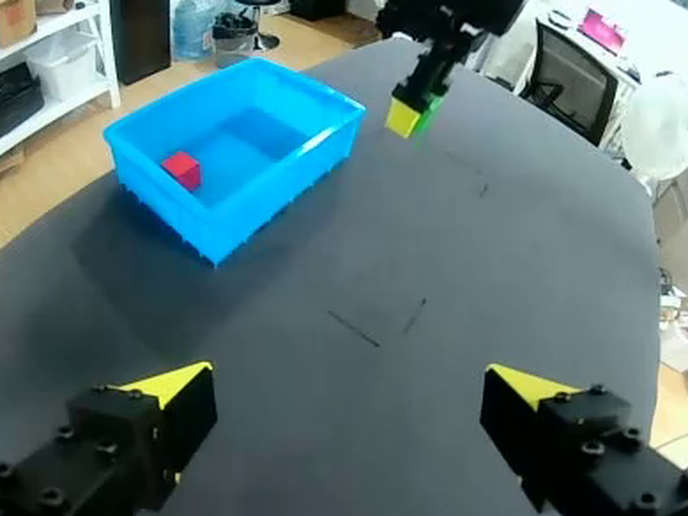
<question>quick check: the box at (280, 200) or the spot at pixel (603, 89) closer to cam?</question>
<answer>The box at (280, 200).</answer>
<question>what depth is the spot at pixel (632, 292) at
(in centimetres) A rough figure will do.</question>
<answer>Around 41 cm.</answer>
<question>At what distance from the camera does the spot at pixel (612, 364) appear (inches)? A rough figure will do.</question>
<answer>Around 13 in.</answer>
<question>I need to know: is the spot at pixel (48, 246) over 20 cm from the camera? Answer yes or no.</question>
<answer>Yes.</answer>
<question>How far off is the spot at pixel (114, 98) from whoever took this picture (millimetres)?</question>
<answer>Around 1450 mm.</answer>
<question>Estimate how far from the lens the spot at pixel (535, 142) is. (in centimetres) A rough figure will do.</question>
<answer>Around 58 cm.</answer>
